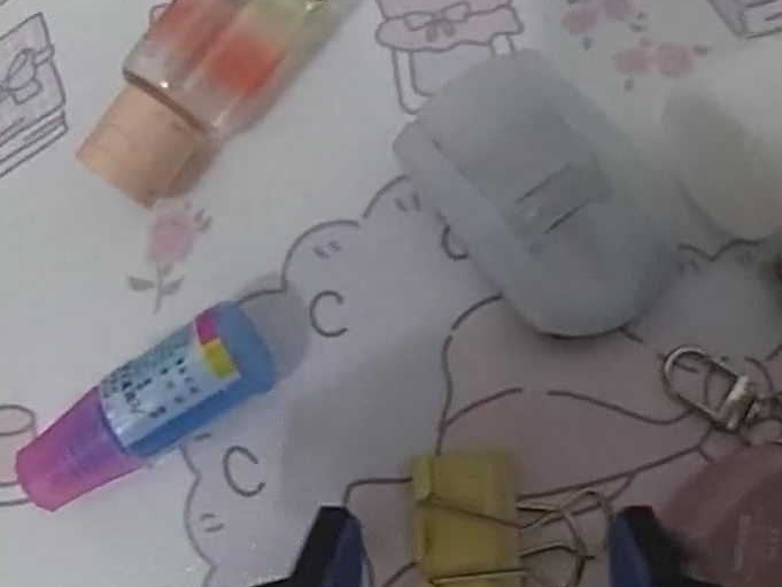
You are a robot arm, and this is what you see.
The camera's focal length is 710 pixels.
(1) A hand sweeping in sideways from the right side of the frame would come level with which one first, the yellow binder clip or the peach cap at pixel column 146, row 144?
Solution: the yellow binder clip
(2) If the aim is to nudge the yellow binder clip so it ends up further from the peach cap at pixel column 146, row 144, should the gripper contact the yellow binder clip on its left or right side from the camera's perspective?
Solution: left
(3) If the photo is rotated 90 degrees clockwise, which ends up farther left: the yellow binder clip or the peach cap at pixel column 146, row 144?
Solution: the yellow binder clip
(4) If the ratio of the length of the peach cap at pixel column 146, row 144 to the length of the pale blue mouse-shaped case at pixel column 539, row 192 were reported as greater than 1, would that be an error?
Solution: yes
